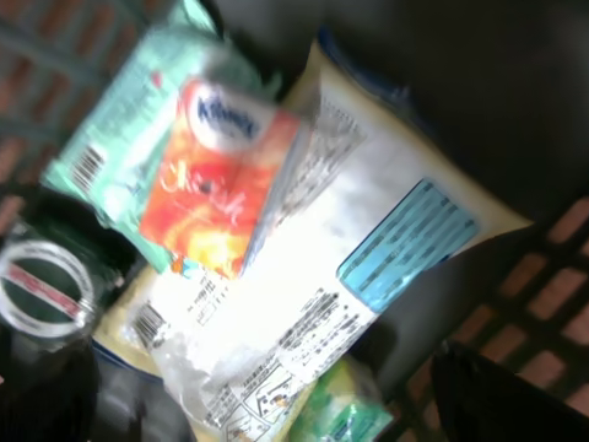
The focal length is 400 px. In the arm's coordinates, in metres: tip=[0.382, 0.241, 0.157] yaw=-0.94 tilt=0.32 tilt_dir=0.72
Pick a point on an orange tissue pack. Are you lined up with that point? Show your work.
Orange tissue pack: at (238, 141)
Spot straight below the gripper: (265, 266)
Offset right in the picture ≈ -0.010 m
Offset up in the picture ≈ 0.056 m
Picture right, in the arm's axes = (cos(yaw), sin(yaw)) = (cos(-0.94), sin(-0.94)) = (0.590, -0.808)
Picture up, in the arm's axes = (-sin(yaw), cos(yaw)) = (0.808, 0.590)
Move = offset right × picture right + offset up × picture up = -0.010 × (0.590, -0.808) + 0.056 × (0.808, 0.590) = (0.039, 0.041) m
Goal = tip + move = (0.382, 0.241) + (0.039, 0.041) = (0.421, 0.282) m
Distance to move = √(0.039² + 0.041²) = 0.057 m
Lined up (within 0.02 m)? 0.057 ≥ 0.02, so no
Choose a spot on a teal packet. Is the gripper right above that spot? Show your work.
Teal packet: at (102, 172)
Spot straight below the gripper: (265, 266)
Offset right in the picture ≈ -0.083 m
Offset up in the picture ≈ 0.043 m
Picture right, in the arm's axes = (cos(yaw), sin(yaw)) = (cos(-0.94), sin(-0.94)) = (0.590, -0.808)
Picture up, in the arm's axes = (-sin(yaw), cos(yaw)) = (0.808, 0.590)
Move = offset right × picture right + offset up × picture up = -0.083 × (0.590, -0.808) + 0.043 × (0.808, 0.590) = (-0.014, 0.092) m
Goal = tip + move = (0.382, 0.241) + (-0.014, 0.092) = (0.368, 0.333) m
Distance to move = √((-0.014)² + 0.092²) = 0.093 m
Lined up (within 0.02 m)? 0.093 ≥ 0.02, so no
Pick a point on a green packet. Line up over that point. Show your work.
Green packet: at (345, 415)
Spot straight below the gripper: (265, 266)
Offset right in the picture ≈ 0.041 m
Offset up in the picture ≈ -0.077 m
Picture right, in the arm's axes = (cos(yaw), sin(yaw)) = (cos(-0.94), sin(-0.94)) = (0.590, -0.808)
Picture up, in the arm's axes = (-sin(yaw), cos(yaw)) = (0.808, 0.590)
Move = offset right × picture right + offset up × picture up = 0.041 × (0.590, -0.808) + (-0.077) × (0.808, 0.590) = (-0.038, -0.079) m
Goal = tip + move = (0.382, 0.241) + (-0.038, -0.079) = (0.344, 0.162) m
Distance to move = √((-0.038)² + (-0.079)²) = 0.088 m
Lined up before the move (within 0.02 m)? 0.088 ≥ 0.02, so no
